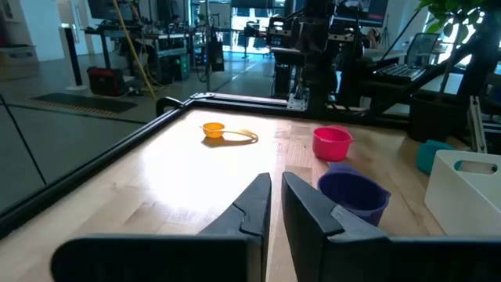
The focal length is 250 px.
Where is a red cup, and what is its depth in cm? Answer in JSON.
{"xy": [331, 144], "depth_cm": 47.9}
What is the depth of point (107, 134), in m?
2.690
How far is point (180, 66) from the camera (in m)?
5.002
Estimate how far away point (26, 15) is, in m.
4.740
